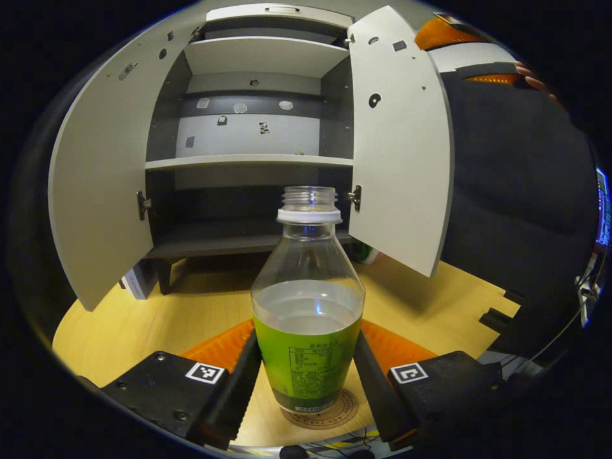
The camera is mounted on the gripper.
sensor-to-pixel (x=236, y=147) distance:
580 millimetres
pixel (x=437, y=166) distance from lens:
224 millimetres
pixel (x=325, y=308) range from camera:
92 millimetres
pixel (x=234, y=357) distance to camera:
84 millimetres
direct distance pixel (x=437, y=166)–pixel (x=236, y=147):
572 millimetres
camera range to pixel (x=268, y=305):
96 millimetres
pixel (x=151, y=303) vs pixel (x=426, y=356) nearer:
Pixel (x=426, y=356)
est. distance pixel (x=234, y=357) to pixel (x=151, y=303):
406 millimetres
